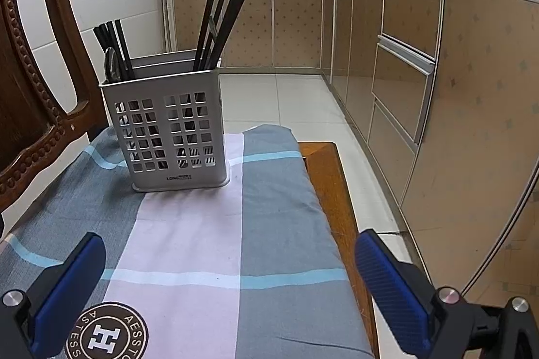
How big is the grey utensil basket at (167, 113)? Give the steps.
Actual size ~ 18.3 cm
Edge pixels: (156, 54), (172, 190)
Size in the image = sqrt((172 - 156)**2 + (190 - 54)**2) = 137 px
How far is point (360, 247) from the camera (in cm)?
9.8
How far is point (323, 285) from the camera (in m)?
0.23
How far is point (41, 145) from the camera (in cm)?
34.3
